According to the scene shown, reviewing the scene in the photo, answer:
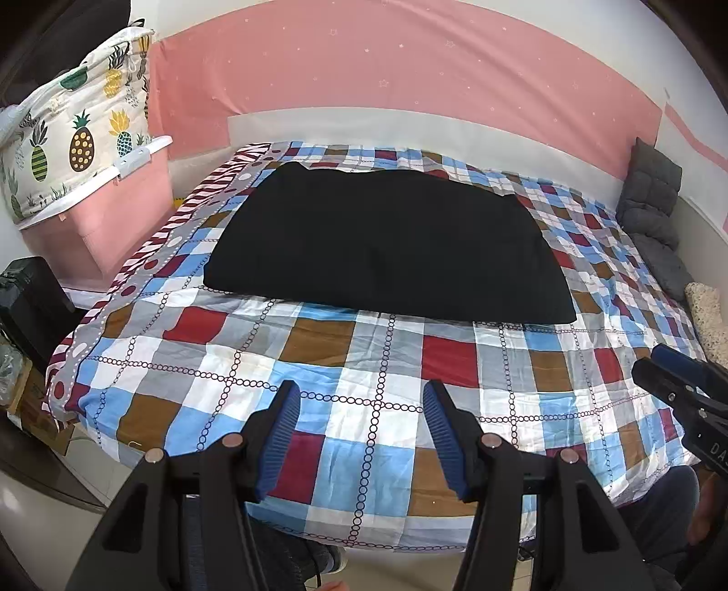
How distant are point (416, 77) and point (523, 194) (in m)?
0.513

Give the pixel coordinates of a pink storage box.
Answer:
(104, 218)

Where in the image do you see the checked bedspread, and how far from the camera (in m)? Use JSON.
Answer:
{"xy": [364, 364], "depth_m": 0.306}

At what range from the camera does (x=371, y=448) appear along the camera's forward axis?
0.239 m

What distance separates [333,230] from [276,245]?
77 millimetres

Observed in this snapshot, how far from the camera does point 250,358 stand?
288mm

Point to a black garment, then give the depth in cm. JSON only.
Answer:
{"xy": [386, 240], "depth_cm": 35.3}

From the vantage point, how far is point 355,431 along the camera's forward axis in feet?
0.820

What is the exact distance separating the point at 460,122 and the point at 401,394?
882 millimetres

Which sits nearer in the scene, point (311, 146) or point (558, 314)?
point (558, 314)

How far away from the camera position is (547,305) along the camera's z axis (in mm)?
334

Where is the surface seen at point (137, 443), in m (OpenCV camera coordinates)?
(-0.232, 0.137, 0.199)

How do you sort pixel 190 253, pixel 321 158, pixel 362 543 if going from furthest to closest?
pixel 321 158
pixel 190 253
pixel 362 543

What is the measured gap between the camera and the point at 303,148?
0.786 m

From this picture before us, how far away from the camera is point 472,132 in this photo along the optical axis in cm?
73.7

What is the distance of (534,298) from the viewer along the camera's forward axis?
1.100ft

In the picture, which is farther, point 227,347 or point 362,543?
point 227,347

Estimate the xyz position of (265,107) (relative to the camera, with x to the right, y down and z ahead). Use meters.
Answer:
(-0.328, -0.711, 0.738)

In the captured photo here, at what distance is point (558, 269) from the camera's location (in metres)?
0.357

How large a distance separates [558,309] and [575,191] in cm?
86.4

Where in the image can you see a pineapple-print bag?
[78, 141]
